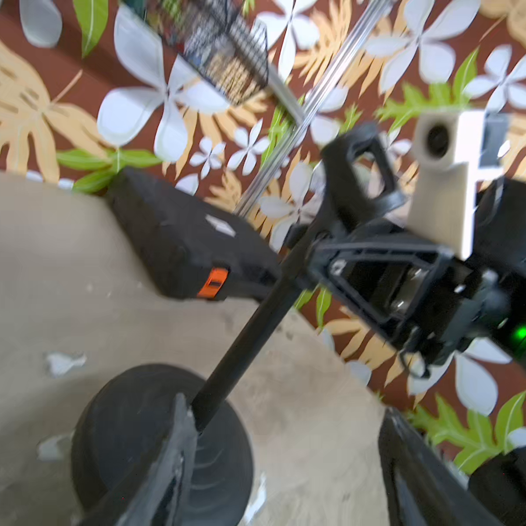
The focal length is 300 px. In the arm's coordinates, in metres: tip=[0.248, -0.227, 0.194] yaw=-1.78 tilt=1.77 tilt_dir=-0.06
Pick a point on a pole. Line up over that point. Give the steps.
Pole: at (252, 337)
Spot straight below the gripper: below the picture
Gap right in the picture ≈ -0.013 m
Gap up in the picture ≈ 0.082 m
Picture right, in the arm's axes = (cos(yaw), sin(yaw)) = (cos(-1.78), sin(-1.78)) = (-0.208, -0.978)
Picture up, in the arm's axes = (-sin(yaw), cos(yaw)) = (0.978, -0.208)
Move = gap right · picture right + gap up · picture up = -0.013 · (-0.208, -0.978) + 0.082 · (0.978, -0.208) = (0.083, -0.004) m
New position = tip + move = (0.248, -0.227) + (0.083, -0.004) = (0.331, -0.231) m
Distance to move = √(0.083² + (-0.004)²) = 0.083 m
Lined up already (within 0.02 m)? 0.083 ≥ 0.02, so no
